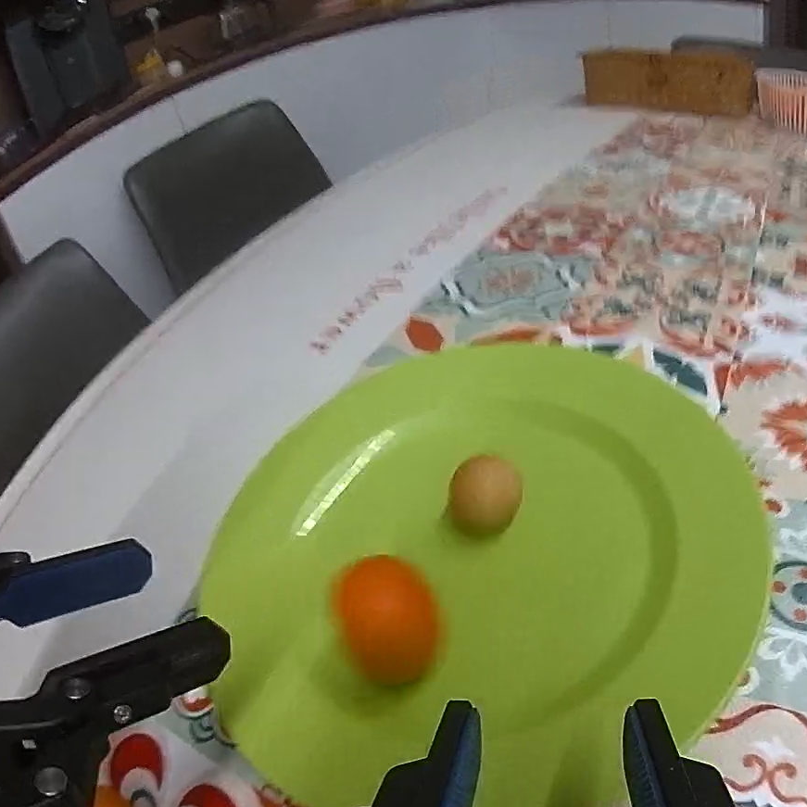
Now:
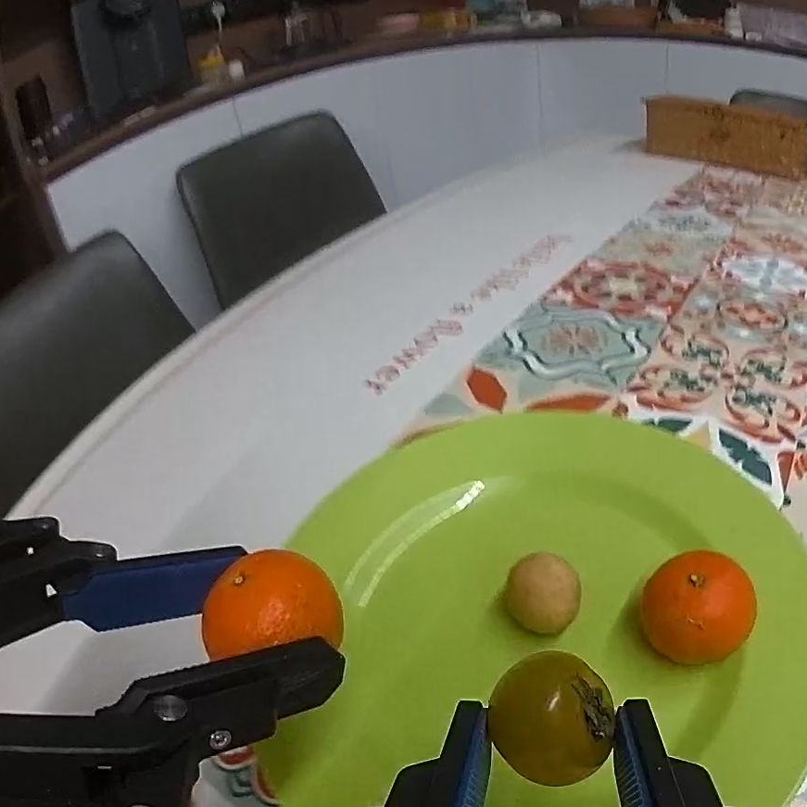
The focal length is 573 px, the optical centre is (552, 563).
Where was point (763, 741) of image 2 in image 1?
[702, 635]
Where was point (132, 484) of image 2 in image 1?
[97, 469]
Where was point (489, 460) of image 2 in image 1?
[426, 398]
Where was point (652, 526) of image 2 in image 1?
[590, 444]
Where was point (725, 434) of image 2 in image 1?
[660, 352]
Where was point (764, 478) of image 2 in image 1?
[699, 390]
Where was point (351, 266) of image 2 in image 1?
[296, 241]
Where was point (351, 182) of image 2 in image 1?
[295, 163]
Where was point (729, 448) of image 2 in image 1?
[663, 365]
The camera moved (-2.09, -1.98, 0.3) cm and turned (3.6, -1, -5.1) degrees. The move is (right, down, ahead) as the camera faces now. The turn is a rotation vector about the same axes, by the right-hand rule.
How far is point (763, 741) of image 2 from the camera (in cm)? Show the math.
Match in image 1: (702, 635)
Lens distortion: too large to triangulate
Depth by eye ≈ 17.1 cm
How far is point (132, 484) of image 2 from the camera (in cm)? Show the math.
Match in image 1: (97, 469)
Lens distortion: too large to triangulate
Depth by eye ≈ 30.2 cm
